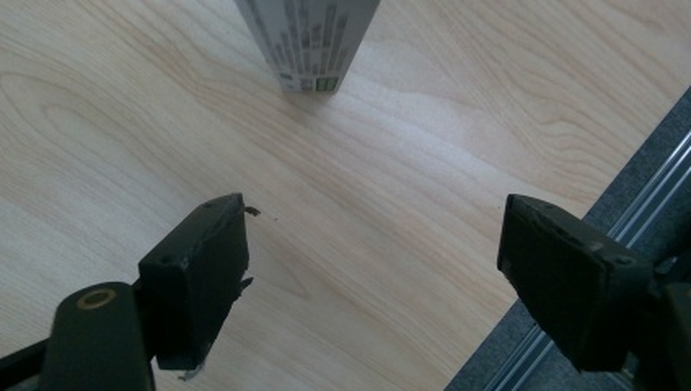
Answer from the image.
the point at column 442, row 347 / the metal rail near column 652, row 202 distance: 116 centimetres
the metal rail near column 652, row 202 camera depth: 101 centimetres
distance the point at column 499, row 339 to the point at column 281, row 144: 116 centimetres
